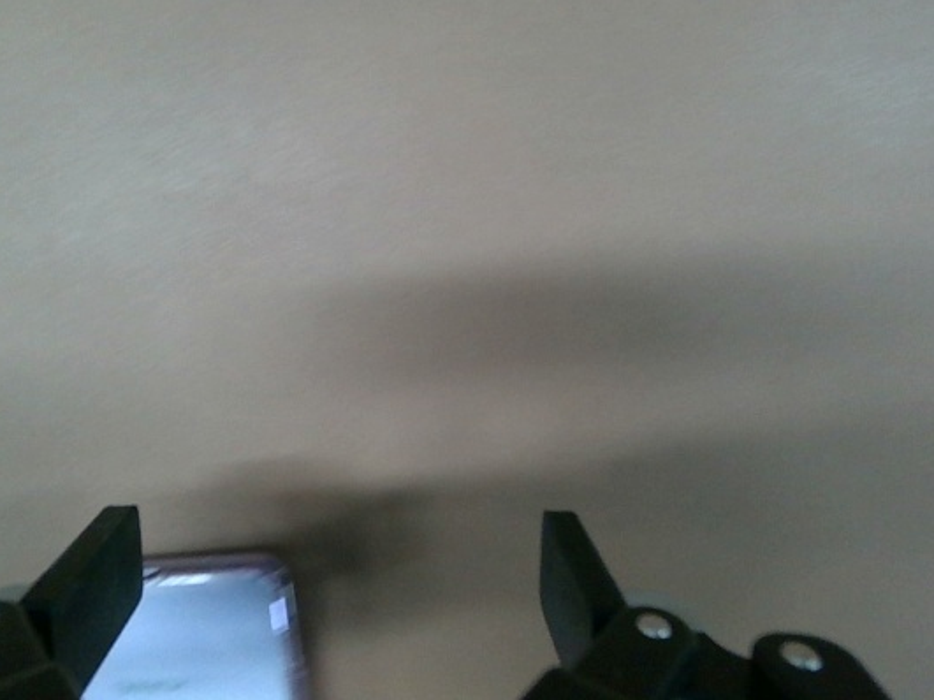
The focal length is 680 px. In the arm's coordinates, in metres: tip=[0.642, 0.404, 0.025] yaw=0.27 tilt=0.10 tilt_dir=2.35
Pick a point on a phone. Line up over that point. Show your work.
Phone: at (199, 630)
Where the gripper would land: (358, 493)
Gap right in the picture: about -0.041 m
Gap up in the picture: about -0.031 m
Picture right, in the arm's axes = (cos(yaw), sin(yaw)) = (cos(0.27), sin(0.27)) = (0.964, 0.267)
Picture up, in the arm's axes = (-sin(yaw), cos(yaw)) = (-0.267, 0.964)
Move = gap right * picture right + gap up * picture up = -0.041 * (0.964, 0.267) + (-0.031) * (-0.267, 0.964) = (-0.031, -0.041) m
Goal = tip + move = (0.642, 0.404) + (-0.031, -0.041) = (0.611, 0.363) m
Length of the move = sqrt((-0.031)^2 + (-0.041)^2) = 0.051 m
Lined up already (within 0.02 m)? 0.051 >= 0.02, so no
